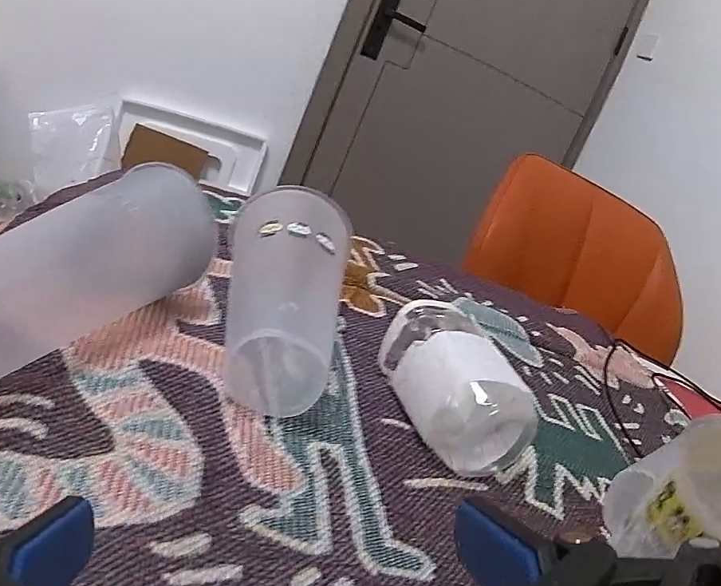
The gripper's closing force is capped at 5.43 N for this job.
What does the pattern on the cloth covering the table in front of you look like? It has a dark purple background with woven pink, green and cream shapes, some of them striped.
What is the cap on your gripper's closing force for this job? 5.43 N
How much distance lies between the spot at pixel [476, 259] and the point at [140, 548], point to point (mm)? A string stretched from the spot at pixel [476, 259] to the point at [140, 548] would measure 728mm.
Pick the nearer of the spot at pixel [244, 407] and the point at [140, 548]. Looking at the spot at pixel [244, 407] and the point at [140, 548], the camera sits closer to the point at [140, 548].
Is the spot at pixel [620, 403] located more distant from the camera compared to the spot at pixel [372, 197]? Yes or no? no
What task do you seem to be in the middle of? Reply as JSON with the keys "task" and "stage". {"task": "handling clear plastic cups or containers on a table", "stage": "gripper open with nothing held"}
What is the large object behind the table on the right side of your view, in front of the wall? An orange chair
